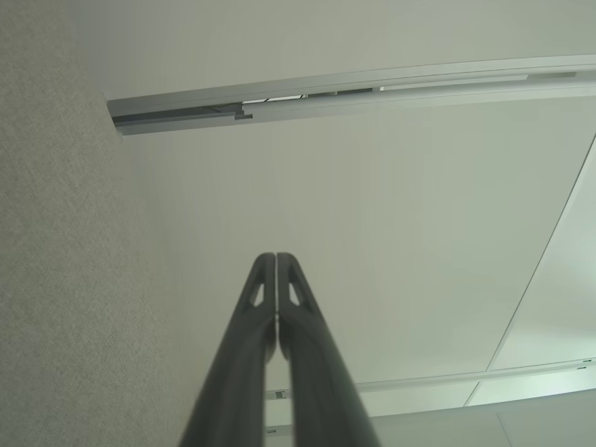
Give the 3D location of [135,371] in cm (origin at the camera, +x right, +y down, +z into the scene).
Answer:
(-15.7, 14.3, 30.3)

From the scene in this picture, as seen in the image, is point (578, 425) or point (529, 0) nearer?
point (529, 0)

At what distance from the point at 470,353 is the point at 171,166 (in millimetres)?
1170

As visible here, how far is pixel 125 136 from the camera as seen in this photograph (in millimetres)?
640

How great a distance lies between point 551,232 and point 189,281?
3.154ft

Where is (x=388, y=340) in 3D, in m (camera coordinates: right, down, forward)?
(0.298, 0.388, 1.092)

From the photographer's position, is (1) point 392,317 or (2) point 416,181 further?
(1) point 392,317

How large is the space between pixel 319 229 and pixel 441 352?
2.348 feet

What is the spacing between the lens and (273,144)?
2.259ft

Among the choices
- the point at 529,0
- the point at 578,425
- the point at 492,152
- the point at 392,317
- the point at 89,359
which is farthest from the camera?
the point at 578,425

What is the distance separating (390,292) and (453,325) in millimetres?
289

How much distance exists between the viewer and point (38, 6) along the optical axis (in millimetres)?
234

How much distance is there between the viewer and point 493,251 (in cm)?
90.3

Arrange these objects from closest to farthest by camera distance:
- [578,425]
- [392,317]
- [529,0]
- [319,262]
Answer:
[529,0] < [319,262] < [392,317] < [578,425]

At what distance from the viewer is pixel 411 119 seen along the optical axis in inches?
27.20

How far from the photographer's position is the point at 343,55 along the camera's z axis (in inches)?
23.63

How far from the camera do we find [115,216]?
0.309 meters

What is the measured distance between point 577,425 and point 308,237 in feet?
4.575

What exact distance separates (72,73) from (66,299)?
0.629 ft

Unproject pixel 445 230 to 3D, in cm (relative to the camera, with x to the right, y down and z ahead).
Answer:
(37.3, 1.9, 85.1)

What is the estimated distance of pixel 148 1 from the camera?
512mm

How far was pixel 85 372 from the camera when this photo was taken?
22.5 centimetres
